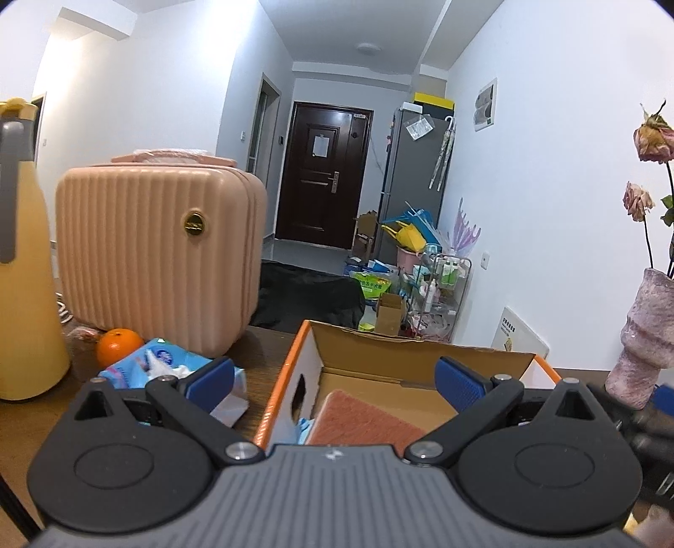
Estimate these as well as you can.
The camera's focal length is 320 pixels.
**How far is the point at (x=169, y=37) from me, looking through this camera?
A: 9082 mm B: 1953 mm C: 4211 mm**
B

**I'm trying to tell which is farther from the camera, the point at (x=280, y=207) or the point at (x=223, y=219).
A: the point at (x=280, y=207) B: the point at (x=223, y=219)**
A

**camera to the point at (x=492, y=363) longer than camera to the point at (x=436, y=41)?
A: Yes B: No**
B

